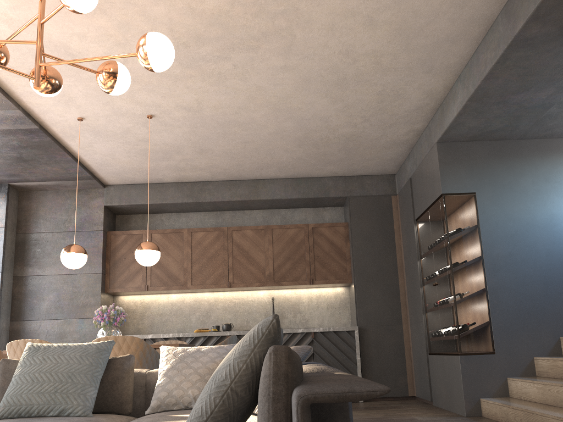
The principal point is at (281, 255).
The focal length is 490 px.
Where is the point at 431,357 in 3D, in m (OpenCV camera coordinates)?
(1.71, 1.17, 5.52)

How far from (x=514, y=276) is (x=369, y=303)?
2046 millimetres

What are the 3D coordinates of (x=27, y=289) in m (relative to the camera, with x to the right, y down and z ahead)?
(-3.41, 0.45, 6.52)

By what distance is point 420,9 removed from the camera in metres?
3.51

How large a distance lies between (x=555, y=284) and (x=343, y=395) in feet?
14.4

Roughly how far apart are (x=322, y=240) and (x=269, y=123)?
2.13 meters

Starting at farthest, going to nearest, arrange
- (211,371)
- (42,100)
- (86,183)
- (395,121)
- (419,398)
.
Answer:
(86,183)
(419,398)
(395,121)
(42,100)
(211,371)

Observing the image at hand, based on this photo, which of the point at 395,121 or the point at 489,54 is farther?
the point at 395,121

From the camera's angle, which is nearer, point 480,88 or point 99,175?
point 480,88

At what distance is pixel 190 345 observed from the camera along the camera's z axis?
4.56 meters

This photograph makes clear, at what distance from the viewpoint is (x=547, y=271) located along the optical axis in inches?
190

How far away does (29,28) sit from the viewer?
3.54 metres

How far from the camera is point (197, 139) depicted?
5476mm

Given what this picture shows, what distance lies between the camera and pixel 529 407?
3.79m

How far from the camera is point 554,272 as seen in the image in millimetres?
4819

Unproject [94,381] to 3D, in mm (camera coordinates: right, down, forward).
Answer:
(-1018, 685, 2648)

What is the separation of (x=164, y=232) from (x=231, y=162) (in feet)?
4.77

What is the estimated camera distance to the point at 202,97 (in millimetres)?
4593

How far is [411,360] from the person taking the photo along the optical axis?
631cm

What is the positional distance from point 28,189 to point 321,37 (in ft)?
16.0

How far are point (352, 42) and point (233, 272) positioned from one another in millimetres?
3647

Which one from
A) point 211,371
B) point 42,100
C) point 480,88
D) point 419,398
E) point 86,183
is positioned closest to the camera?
point 211,371

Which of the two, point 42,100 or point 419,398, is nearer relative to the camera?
point 42,100
